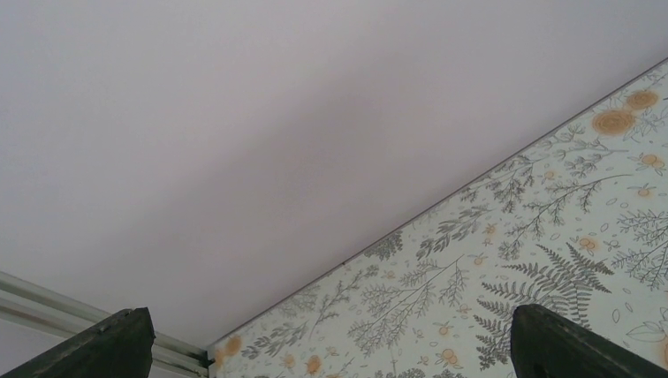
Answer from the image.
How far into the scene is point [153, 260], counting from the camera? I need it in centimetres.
roughly 44.3cm
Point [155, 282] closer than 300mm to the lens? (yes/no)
no
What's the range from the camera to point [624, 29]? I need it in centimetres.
roughly 43.8cm
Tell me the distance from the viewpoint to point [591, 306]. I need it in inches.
roughly 14.3in
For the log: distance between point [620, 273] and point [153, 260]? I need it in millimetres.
roughly 491mm
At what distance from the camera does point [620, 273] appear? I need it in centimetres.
roughly 36.6cm
